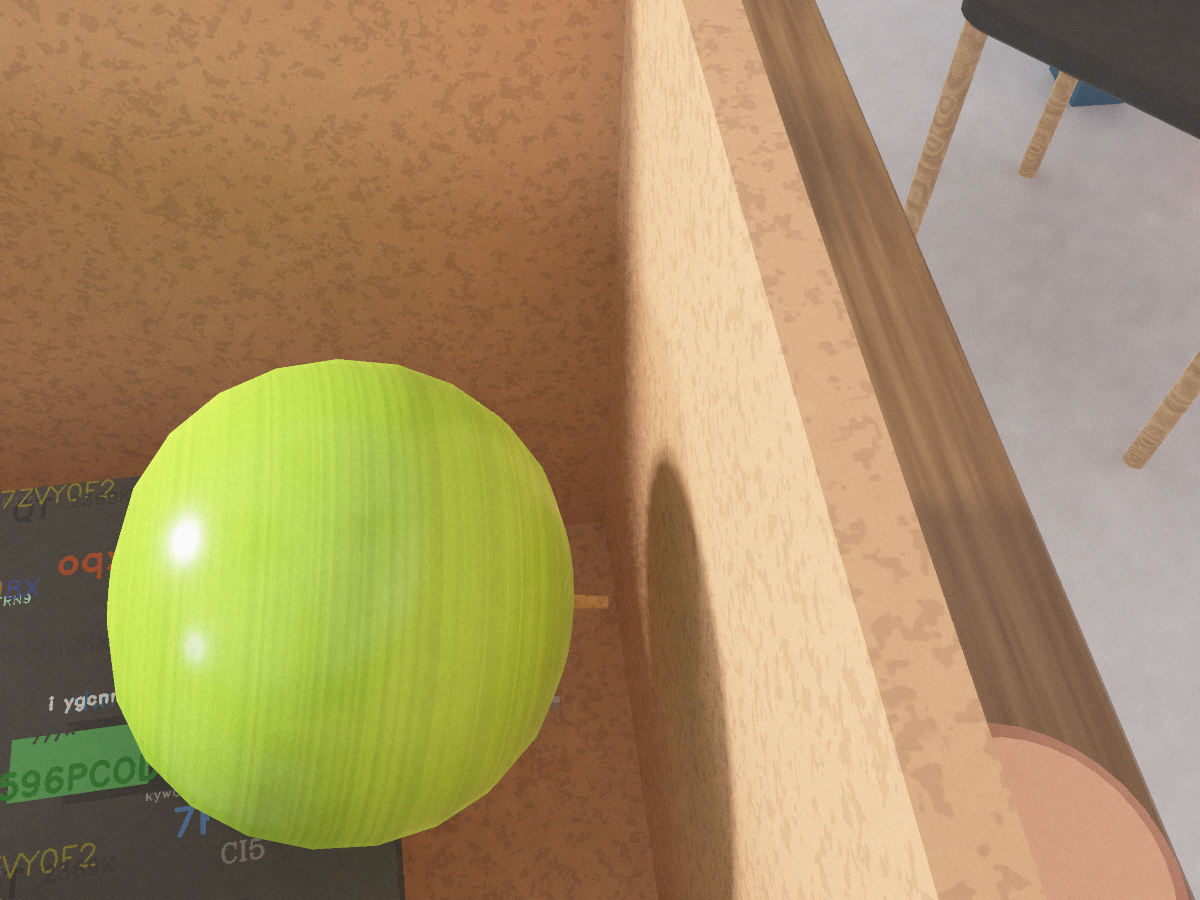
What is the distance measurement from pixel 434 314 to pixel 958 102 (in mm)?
1103

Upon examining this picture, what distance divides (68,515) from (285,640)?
117mm

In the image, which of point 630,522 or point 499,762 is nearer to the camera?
point 499,762

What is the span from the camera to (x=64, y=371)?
0.27 m

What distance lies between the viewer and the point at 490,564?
16.1 centimetres

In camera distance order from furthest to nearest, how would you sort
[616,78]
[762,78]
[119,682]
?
[616,78], [119,682], [762,78]

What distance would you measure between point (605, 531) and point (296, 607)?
20.7cm

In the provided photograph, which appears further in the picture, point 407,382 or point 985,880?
point 407,382

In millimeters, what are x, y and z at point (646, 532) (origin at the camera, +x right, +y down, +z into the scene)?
(10, 18, 242)

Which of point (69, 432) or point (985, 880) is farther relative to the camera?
point (69, 432)

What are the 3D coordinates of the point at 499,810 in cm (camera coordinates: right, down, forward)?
(-2.8, 10.0, 29.9)

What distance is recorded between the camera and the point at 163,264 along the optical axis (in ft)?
0.79

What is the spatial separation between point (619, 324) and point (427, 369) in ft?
0.18

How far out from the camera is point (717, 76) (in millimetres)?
139

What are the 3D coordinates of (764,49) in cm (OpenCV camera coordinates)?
(7.8, -18.9, 51.0)

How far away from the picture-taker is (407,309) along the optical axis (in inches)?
10.31

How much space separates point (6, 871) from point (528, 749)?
0.14 meters

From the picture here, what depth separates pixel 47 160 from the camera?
21.5 centimetres

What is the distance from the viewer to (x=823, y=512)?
10.2 centimetres

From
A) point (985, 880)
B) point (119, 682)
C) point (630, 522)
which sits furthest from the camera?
point (630, 522)

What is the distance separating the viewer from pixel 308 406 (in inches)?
6.49

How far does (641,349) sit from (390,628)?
0.09 metres

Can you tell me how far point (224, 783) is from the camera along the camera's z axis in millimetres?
158
